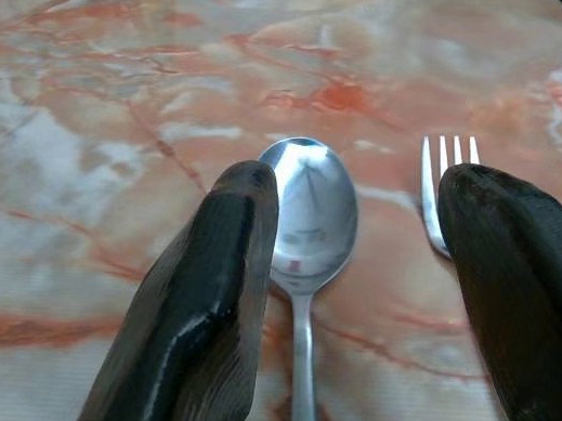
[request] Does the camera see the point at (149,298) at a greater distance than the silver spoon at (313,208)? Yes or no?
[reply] no
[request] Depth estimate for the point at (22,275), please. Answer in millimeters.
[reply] approximately 142 millimeters
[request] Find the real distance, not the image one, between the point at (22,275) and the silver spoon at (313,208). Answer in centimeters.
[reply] approximately 9.8 centimeters
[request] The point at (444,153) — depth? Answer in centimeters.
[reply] approximately 18.4 centimeters
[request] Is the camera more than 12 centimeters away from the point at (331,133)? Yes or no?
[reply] yes
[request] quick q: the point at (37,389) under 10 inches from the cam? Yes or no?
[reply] yes
